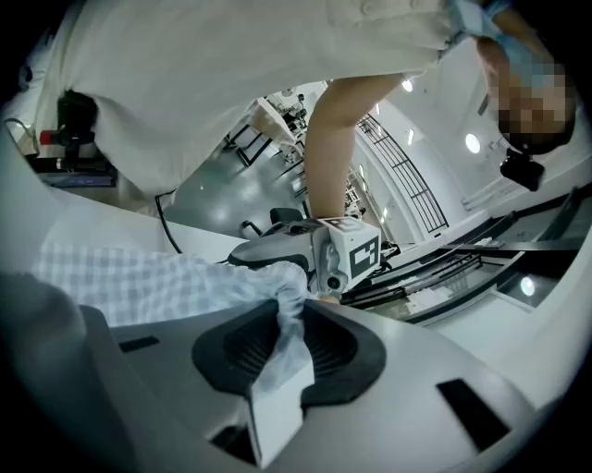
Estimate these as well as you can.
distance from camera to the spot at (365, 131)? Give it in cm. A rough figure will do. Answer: 363
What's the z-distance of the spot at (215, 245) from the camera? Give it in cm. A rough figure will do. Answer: 25
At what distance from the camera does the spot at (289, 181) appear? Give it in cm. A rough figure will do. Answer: 305
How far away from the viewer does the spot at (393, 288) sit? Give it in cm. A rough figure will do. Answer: 171
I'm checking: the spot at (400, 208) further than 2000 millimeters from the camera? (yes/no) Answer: Yes
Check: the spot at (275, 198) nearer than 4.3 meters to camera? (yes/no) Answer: Yes
